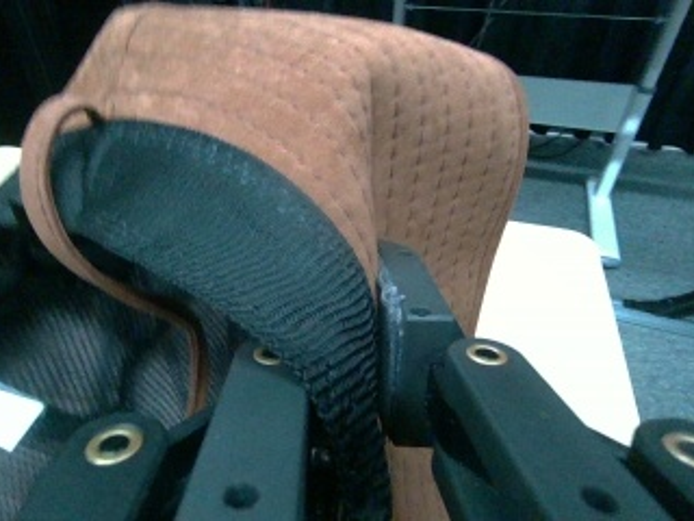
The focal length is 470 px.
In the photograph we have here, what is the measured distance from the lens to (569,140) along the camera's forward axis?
2.064 metres

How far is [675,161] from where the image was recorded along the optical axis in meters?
2.002

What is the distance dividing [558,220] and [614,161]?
0.822ft

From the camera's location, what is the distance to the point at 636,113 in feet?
4.932

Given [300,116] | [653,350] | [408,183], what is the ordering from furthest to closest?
[653,350], [408,183], [300,116]

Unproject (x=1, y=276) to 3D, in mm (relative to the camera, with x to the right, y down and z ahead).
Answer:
(-120, 6, 152)

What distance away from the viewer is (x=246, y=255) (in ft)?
0.261

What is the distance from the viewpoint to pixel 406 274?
3.71 inches

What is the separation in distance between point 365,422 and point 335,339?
1.4 cm

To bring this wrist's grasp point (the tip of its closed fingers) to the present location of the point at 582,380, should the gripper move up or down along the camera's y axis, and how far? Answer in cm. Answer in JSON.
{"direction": "down", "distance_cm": 8.3}

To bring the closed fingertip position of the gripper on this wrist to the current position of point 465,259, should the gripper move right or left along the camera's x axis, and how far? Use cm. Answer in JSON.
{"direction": "right", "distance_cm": 3.9}

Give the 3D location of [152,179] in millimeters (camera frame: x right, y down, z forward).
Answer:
(-38, -16, 90)

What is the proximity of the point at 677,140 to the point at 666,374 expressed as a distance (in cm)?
126.6

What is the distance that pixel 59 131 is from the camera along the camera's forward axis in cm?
10.8

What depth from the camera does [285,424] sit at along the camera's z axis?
6.0 centimetres

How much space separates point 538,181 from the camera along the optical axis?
183.3 cm

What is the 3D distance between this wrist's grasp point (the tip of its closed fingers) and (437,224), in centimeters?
4.8

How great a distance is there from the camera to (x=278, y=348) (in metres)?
0.072

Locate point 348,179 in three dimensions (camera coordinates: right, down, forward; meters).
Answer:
(0.000, -0.017, 0.097)

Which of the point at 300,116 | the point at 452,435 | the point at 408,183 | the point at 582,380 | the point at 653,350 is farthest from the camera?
the point at 653,350

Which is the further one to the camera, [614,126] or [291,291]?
[614,126]

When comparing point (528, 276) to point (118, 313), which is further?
point (528, 276)

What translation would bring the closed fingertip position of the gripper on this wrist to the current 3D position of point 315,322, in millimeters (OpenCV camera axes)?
(-4, 3, -38)

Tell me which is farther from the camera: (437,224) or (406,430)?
(437,224)

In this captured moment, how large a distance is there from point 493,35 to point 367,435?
1.942 meters

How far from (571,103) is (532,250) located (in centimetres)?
132.3

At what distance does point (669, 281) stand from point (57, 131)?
64.13 inches
